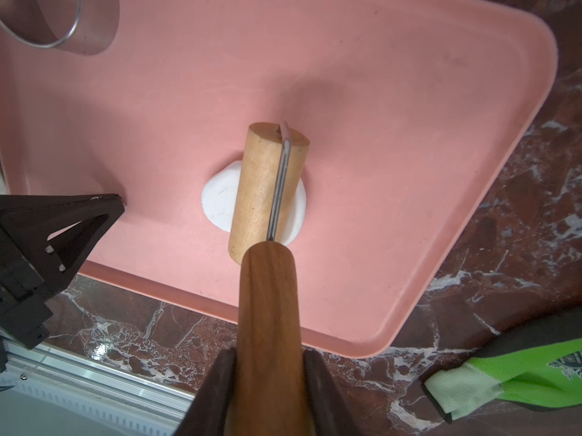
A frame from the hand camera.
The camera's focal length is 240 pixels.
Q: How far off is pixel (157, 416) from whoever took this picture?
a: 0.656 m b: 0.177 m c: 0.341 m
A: c
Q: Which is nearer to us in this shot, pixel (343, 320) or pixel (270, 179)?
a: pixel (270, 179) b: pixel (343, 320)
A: a
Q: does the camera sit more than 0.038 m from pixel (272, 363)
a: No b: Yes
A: b
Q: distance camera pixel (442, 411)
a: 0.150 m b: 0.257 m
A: b
